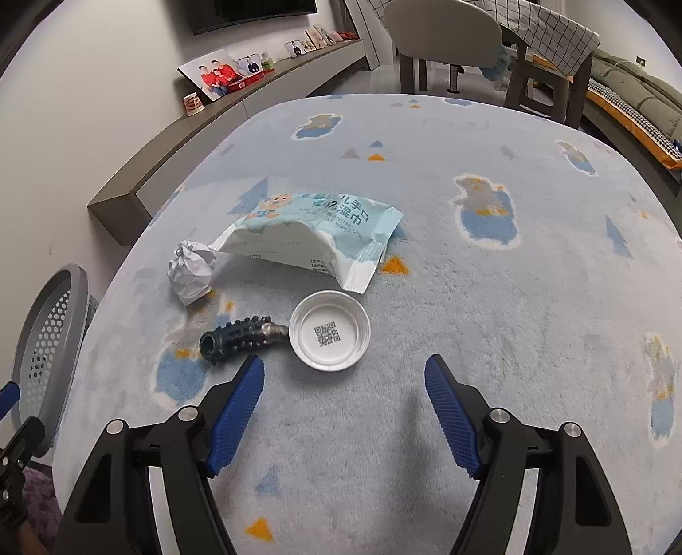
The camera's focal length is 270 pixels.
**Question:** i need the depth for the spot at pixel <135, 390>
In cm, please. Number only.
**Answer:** 14.0

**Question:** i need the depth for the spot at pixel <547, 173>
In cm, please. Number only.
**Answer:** 21.3

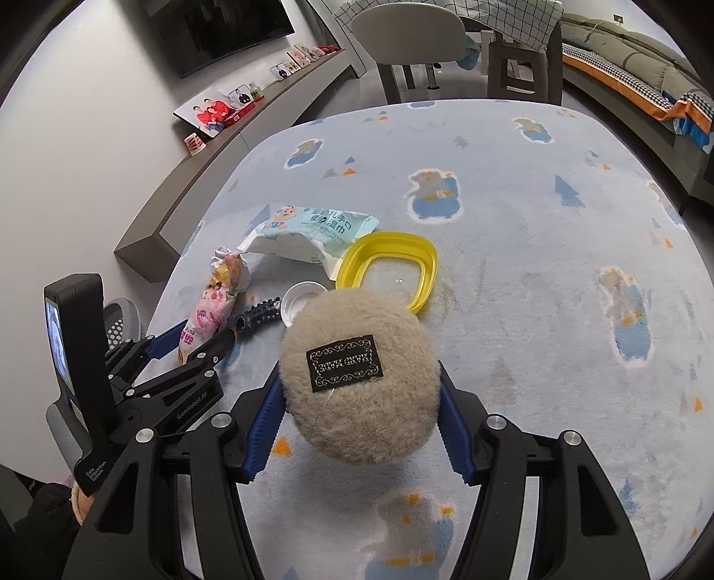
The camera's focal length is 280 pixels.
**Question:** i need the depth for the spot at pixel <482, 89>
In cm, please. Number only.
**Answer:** 148.7

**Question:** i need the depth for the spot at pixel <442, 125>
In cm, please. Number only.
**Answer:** 32.4

